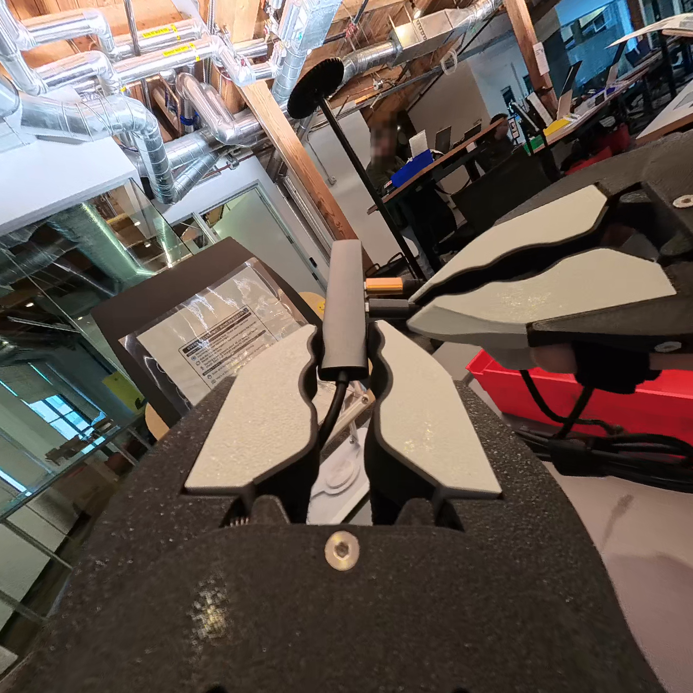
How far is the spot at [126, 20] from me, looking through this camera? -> Depth: 2.25 meters.
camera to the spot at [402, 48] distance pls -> Around 3.72 meters.
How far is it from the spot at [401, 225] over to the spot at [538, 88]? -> My estimate is 4.49 meters.
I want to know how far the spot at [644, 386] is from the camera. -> 0.37 meters from the camera.
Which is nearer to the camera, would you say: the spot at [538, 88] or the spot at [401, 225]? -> The spot at [401, 225], I think.
